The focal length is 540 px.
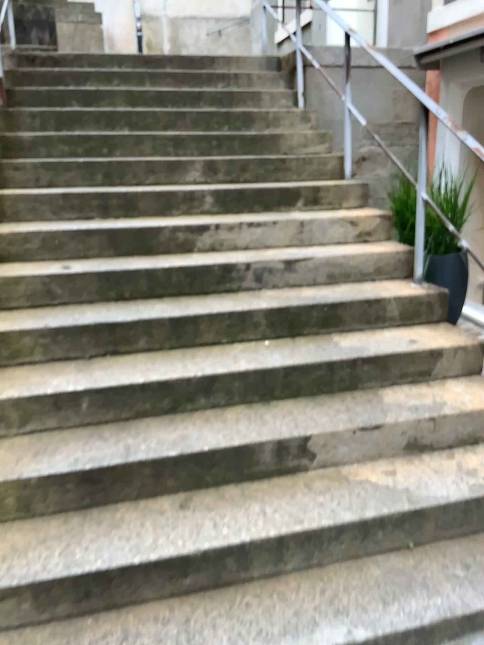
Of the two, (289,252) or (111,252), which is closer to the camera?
(111,252)

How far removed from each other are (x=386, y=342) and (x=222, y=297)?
843 millimetres

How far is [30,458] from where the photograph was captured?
1.98 metres

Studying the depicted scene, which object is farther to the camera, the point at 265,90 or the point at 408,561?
the point at 265,90

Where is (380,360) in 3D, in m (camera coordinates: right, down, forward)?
(0.66, 0.21, 2.56)

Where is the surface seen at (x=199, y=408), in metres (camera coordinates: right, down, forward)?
(-0.17, 0.39, 2.26)

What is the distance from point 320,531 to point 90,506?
2.66 ft

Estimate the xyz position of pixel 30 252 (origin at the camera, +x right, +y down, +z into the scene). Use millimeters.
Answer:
(-1089, -328, 2803)

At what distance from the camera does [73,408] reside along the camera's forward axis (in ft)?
7.23

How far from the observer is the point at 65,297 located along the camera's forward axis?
8.55 ft

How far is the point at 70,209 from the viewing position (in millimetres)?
3133

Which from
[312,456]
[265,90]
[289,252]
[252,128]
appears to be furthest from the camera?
[265,90]

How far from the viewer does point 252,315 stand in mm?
2729

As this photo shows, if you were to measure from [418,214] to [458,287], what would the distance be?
0.76 m

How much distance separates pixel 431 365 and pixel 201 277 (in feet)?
4.06

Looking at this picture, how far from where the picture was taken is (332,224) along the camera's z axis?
334 centimetres

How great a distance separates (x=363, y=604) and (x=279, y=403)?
820 millimetres

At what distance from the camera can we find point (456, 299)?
3.60 m

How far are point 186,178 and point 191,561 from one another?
2437 millimetres

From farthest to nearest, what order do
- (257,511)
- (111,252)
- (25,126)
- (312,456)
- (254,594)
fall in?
1. (25,126)
2. (111,252)
3. (312,456)
4. (257,511)
5. (254,594)

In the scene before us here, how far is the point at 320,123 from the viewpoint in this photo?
435cm

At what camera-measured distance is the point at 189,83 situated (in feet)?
15.0

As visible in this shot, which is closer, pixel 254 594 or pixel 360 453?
pixel 254 594
